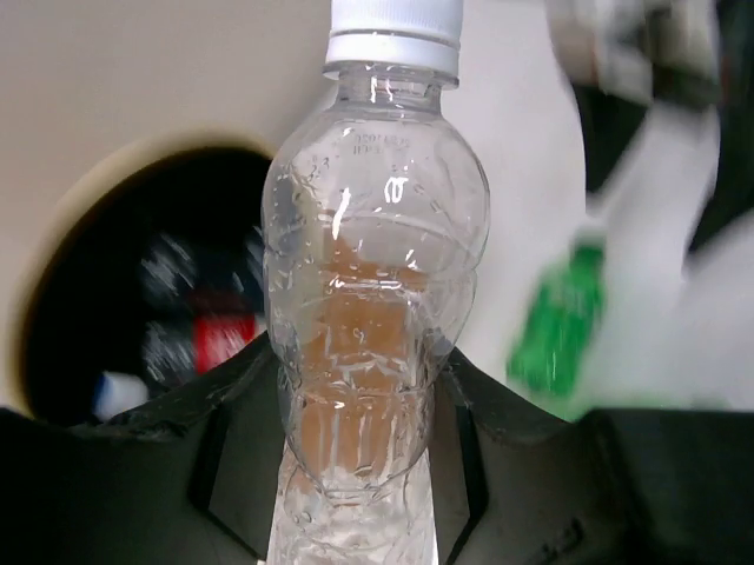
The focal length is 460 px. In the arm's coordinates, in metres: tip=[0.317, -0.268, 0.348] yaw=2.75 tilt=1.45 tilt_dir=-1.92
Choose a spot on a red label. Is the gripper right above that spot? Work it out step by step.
Red label: at (218, 339)
Going straight down, the gripper lands at: (358, 338)
Gap right in the image ≈ -0.186 m
Gap up in the image ≈ 0.102 m
Image right, in the arm's axes = (cos(yaw), sin(yaw)) = (cos(2.75), sin(2.75)) = (-0.924, 0.382)
Image up, in the arm's axes = (-sin(yaw), cos(yaw)) = (-0.382, -0.924)
Move = gap right × image right + gap up × image up = -0.186 × (-0.924, 0.382) + 0.102 × (-0.382, -0.924) = (0.133, -0.165) m
New position = tip + move = (0.317, -0.268) + (0.133, -0.165) = (0.450, -0.433) m
Distance to move = √(0.133² + (-0.165)²) = 0.212 m
Lined up (within 0.02 m)? 0.212 ≥ 0.02, so no
